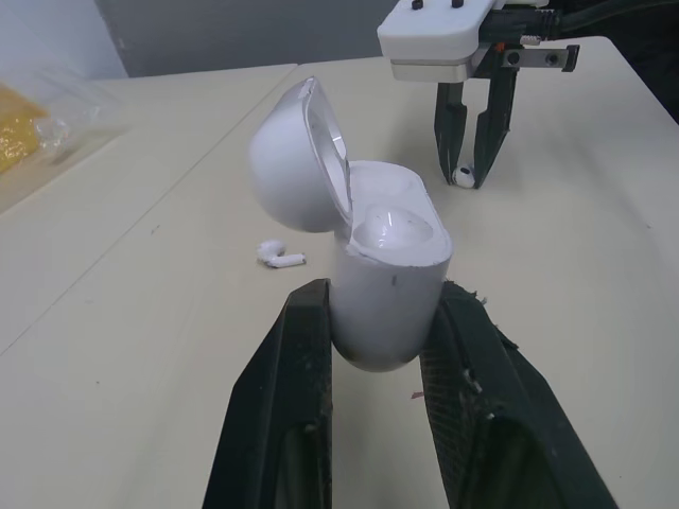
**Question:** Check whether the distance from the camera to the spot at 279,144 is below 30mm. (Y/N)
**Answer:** N

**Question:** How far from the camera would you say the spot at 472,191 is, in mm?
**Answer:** Around 278mm

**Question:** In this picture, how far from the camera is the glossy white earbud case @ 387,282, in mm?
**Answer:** Around 68mm

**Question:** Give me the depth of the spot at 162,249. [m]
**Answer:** Around 0.284m

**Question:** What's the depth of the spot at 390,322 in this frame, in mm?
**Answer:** Around 73mm

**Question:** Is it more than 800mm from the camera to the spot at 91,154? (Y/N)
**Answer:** N

